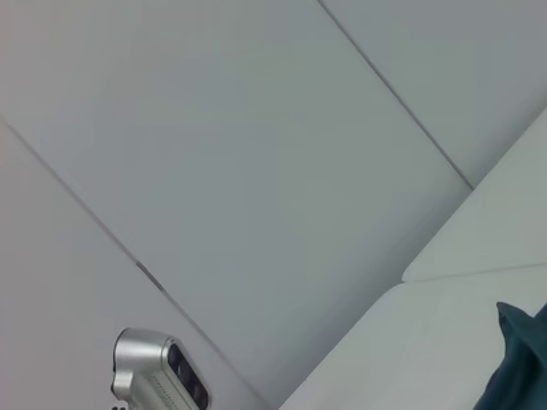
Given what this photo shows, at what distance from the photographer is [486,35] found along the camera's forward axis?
112.6 cm

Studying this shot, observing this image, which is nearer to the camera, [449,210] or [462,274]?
[462,274]

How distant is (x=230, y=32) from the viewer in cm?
100.8

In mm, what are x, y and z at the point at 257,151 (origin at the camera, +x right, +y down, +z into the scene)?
(-20, -67, 999)

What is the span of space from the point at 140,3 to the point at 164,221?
0.265 metres

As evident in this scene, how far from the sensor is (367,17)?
1.072 m

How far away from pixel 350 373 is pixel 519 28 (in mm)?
593

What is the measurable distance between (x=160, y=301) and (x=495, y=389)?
465mm

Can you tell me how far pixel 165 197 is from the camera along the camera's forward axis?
3.138 feet

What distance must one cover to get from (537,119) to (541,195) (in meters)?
0.277

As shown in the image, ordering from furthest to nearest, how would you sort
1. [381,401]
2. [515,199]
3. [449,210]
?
[449,210]
[515,199]
[381,401]

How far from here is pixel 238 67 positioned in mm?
1006

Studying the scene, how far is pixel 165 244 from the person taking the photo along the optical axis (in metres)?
0.950

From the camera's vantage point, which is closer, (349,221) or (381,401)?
(381,401)

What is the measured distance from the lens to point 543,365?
0.560 m

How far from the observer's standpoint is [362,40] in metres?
1.065

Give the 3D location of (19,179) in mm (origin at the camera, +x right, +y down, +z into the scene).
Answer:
(-279, -29, 906)

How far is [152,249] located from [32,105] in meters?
0.209

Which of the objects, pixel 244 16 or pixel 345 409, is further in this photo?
pixel 244 16

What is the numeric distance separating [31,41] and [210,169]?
24.8cm

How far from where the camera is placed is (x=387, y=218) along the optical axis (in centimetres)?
104.0

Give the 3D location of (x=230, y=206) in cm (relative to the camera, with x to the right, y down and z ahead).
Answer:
(-5.2, 0.2, 97.9)

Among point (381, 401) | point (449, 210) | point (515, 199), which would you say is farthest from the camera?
point (449, 210)
